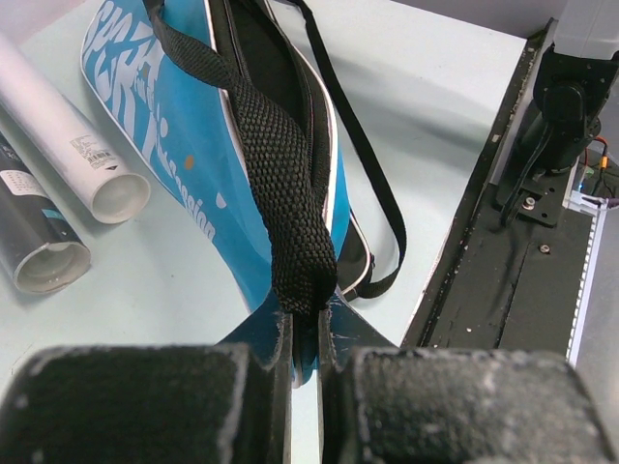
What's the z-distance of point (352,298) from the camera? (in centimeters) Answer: 36.5
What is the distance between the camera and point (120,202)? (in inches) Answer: 16.1
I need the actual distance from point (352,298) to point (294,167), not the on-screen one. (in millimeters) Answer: 273
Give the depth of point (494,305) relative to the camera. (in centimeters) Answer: 37.2
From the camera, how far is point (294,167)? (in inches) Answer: 4.3
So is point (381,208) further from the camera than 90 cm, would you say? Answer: No.
